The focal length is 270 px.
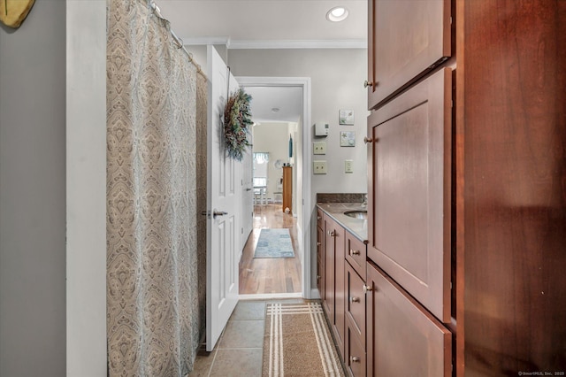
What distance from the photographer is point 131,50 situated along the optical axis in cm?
111

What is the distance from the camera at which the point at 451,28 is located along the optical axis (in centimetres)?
57

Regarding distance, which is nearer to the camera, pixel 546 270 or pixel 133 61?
pixel 546 270

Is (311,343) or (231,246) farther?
(231,246)

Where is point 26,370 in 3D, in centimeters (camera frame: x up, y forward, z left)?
(-49, 73, 69)

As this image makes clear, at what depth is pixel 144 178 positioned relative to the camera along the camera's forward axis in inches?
48.8

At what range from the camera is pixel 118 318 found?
110cm

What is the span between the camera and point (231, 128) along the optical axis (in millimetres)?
2018

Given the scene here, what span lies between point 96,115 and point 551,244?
1251 mm

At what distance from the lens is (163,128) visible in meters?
1.33

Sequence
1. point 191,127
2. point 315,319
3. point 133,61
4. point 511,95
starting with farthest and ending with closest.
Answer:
1. point 315,319
2. point 191,127
3. point 133,61
4. point 511,95

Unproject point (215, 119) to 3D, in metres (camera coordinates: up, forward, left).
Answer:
(0.47, 1.85, 0.46)

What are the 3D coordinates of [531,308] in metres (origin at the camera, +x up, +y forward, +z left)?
(-0.25, 0.57, -0.53)

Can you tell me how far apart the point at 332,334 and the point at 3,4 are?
2326 millimetres

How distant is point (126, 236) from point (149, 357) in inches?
24.2

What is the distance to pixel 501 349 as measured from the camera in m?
0.57

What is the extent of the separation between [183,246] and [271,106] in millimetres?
4205

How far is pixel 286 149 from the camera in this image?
10641mm

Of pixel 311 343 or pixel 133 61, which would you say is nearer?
pixel 133 61

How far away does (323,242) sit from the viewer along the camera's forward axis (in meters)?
2.30

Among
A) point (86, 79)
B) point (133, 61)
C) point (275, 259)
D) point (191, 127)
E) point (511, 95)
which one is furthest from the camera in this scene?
point (275, 259)

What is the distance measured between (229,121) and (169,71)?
0.66 metres

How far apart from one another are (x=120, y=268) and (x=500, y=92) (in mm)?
1336
